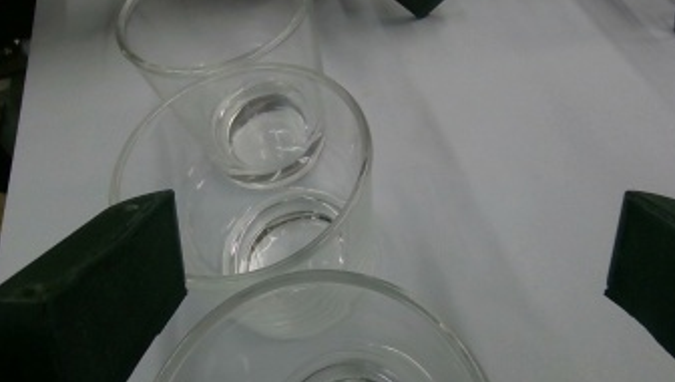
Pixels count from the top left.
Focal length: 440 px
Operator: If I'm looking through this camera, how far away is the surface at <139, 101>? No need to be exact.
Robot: Roughly 0.27 meters from the viewpoint.
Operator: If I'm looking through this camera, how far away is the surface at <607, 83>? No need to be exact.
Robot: Roughly 0.22 meters from the viewpoint.
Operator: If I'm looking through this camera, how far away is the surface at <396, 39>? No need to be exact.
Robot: Roughly 0.26 meters from the viewpoint.
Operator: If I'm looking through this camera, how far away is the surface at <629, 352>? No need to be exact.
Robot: Roughly 0.16 meters from the viewpoint.
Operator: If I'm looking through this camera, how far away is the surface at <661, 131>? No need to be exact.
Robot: Roughly 0.20 meters from the viewpoint.
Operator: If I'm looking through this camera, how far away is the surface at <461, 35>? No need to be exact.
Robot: Roughly 0.25 meters from the viewpoint.
